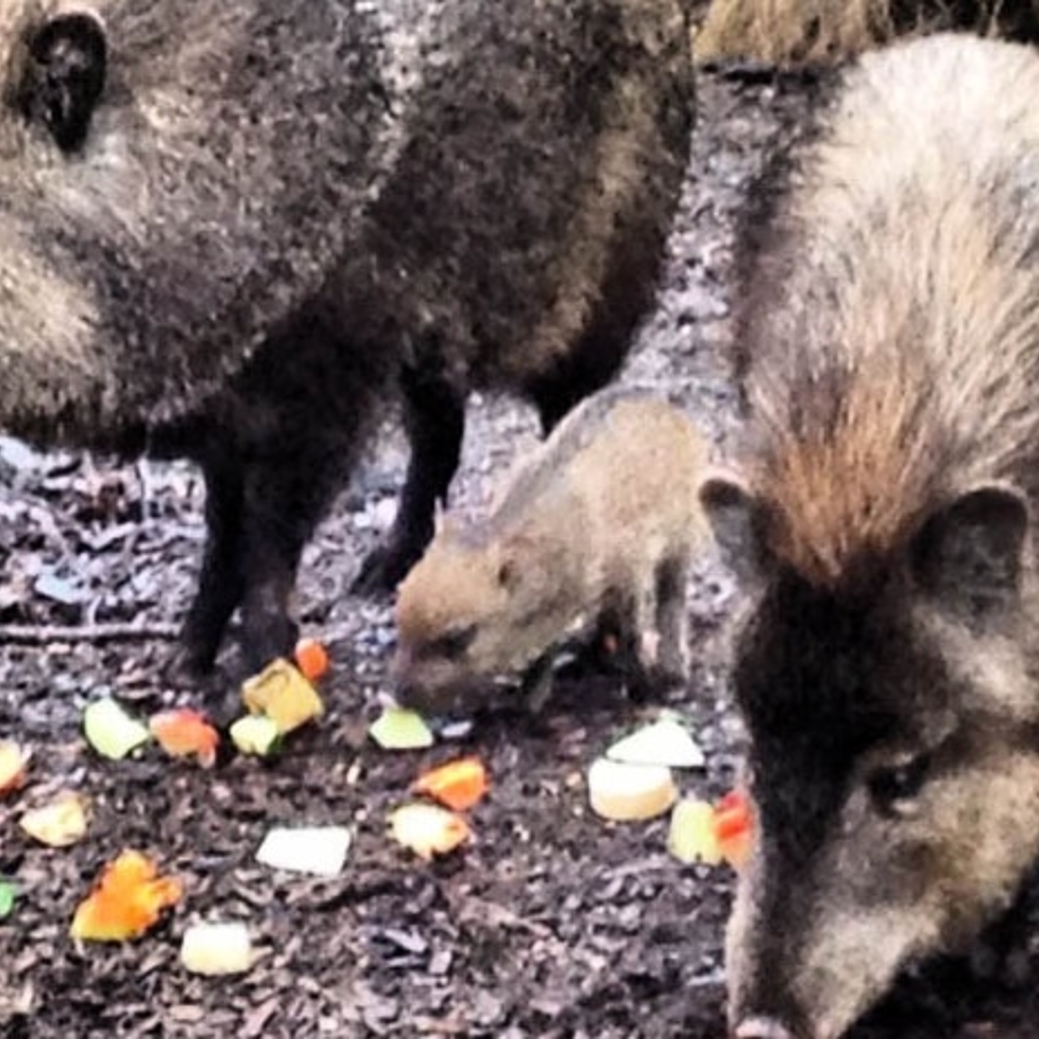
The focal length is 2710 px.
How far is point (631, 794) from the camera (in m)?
4.723
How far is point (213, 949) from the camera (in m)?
4.375
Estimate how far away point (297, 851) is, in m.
4.629
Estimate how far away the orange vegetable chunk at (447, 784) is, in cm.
477.7
